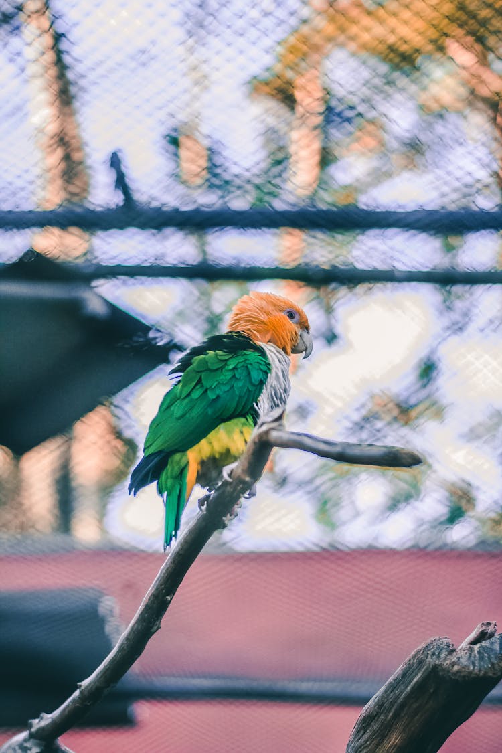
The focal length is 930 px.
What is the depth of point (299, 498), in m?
0.935
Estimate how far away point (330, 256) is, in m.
0.828
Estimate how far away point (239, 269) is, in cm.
79.5
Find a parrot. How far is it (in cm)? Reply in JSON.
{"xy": [221, 401], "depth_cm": 71.9}
